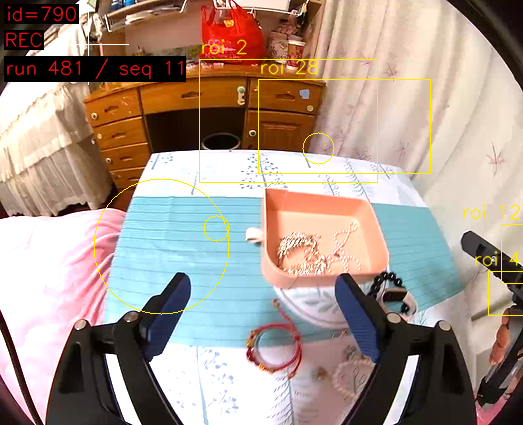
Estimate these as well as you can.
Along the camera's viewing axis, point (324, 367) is 19 cm out.
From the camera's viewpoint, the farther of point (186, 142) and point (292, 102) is point (186, 142).
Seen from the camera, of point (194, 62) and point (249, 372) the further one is point (194, 62).
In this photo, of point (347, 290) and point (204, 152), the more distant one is point (204, 152).
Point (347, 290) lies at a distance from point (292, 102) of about 91 cm.
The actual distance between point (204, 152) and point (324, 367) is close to 43 cm.
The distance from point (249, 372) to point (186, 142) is 138 cm.
